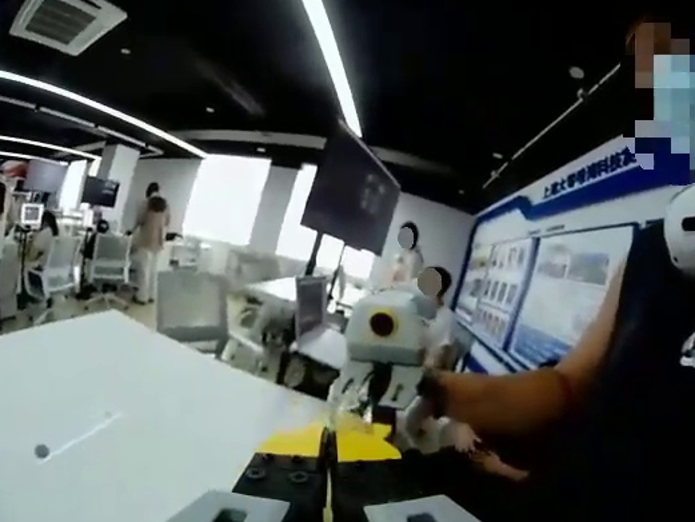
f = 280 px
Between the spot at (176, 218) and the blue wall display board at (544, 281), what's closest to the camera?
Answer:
blue wall display board at (544, 281)
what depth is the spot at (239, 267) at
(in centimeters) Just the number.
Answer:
363.6
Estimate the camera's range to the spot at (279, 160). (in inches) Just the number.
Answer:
190.6
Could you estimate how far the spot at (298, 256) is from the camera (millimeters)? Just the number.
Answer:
4711
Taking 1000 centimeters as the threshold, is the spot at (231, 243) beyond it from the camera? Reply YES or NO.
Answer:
NO
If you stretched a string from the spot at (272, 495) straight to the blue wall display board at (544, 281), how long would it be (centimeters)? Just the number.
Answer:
233.7
